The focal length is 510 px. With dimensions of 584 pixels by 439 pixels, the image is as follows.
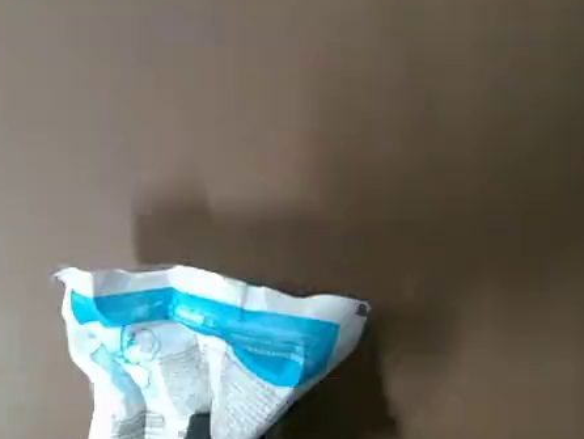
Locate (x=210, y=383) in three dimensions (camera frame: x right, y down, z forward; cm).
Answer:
(-2.3, 4.6, 13.8)

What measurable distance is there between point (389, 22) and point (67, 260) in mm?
120

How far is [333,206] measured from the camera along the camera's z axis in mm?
156

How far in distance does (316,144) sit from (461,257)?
0.189ft

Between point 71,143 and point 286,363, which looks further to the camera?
point 71,143

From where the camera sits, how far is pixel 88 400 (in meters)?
0.175

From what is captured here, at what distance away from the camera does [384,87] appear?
0.480 ft

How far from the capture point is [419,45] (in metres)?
0.144

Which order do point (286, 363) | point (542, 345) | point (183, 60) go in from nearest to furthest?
point (286, 363) < point (183, 60) < point (542, 345)

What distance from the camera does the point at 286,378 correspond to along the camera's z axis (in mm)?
121

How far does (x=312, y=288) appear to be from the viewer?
0.534ft

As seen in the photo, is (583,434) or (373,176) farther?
(583,434)

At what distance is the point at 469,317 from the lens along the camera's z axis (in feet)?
0.546

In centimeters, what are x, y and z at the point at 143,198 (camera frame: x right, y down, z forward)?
(-4.6, -0.6, 15.4)

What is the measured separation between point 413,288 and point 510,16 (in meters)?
0.081

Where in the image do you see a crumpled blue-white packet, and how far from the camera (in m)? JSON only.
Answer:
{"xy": [204, 362], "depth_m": 0.138}

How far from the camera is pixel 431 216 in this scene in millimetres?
158
